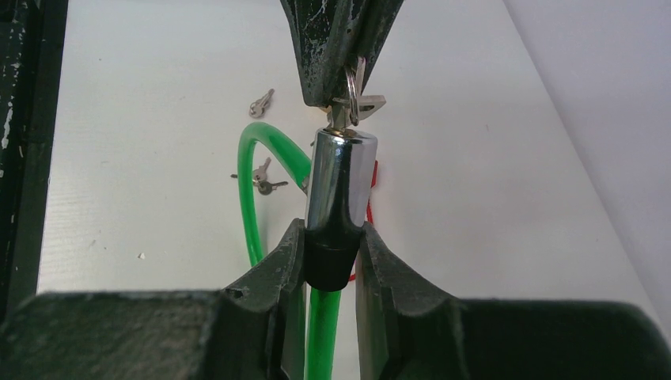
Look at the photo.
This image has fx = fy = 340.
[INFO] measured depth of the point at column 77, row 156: 30.6 cm
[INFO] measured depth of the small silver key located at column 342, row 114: 11.3 cm
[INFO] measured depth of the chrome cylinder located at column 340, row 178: 11.2 cm
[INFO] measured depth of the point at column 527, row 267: 42.8 cm
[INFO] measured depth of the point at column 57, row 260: 27.1 cm
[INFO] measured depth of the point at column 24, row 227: 27.6 cm
